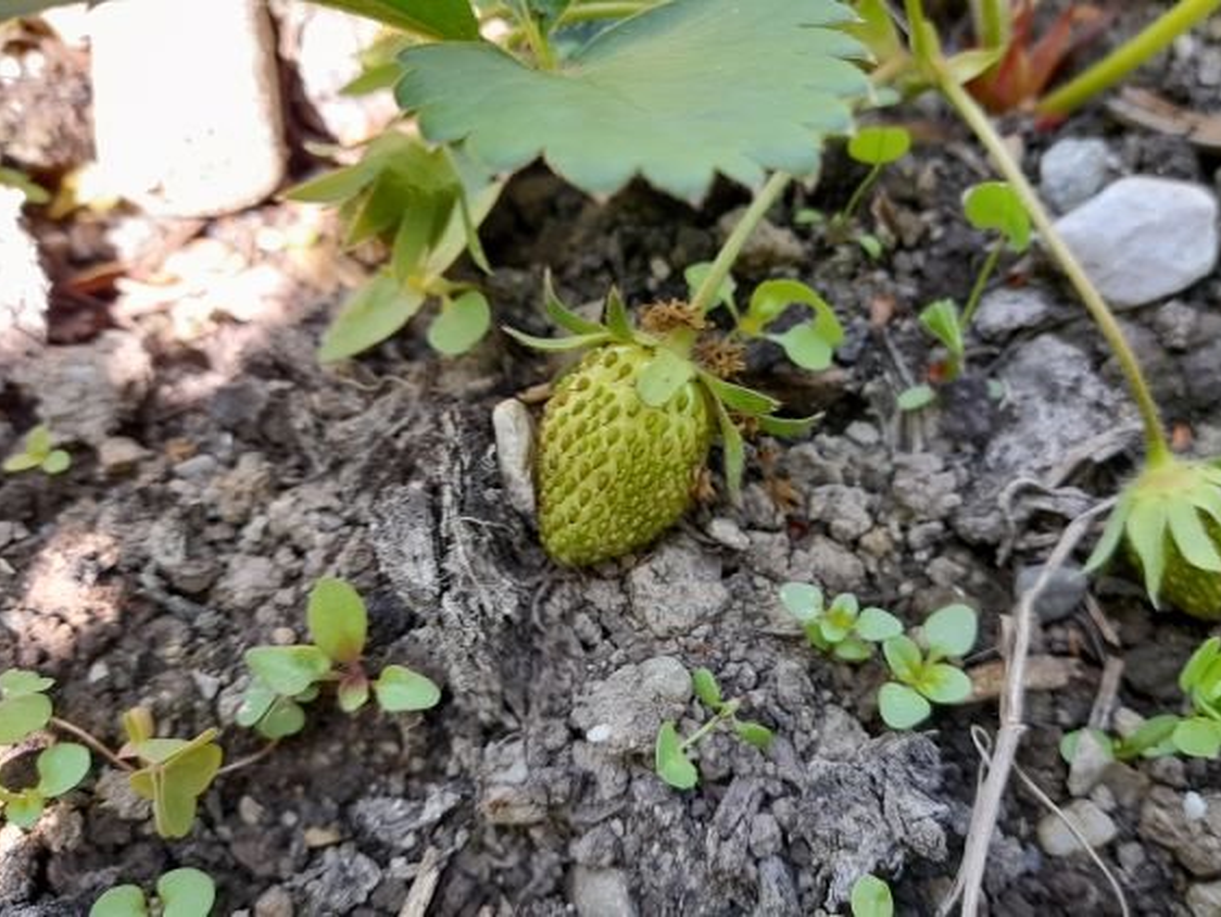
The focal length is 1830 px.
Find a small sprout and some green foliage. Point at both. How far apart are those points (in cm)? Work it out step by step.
Small sprout: pixel (928, 668), depth ≈ 22.0 cm
Green foliage: pixel (326, 668), depth ≈ 21.2 cm
Offset in the image plane ≈ 7.1 cm
Depth offset = 22.0 − 21.2 = 0.8 cm
Total distance = √(offset in the image plane² + depth offset²) = √(7.1² + 0.8²) = 7.1 cm
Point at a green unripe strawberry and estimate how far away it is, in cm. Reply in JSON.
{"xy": [615, 457], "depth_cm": 21.7}
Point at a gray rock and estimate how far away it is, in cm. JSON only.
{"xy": [1146, 237], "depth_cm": 25.8}
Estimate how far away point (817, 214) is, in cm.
26.3
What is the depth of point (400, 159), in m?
0.233
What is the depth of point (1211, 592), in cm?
22.4
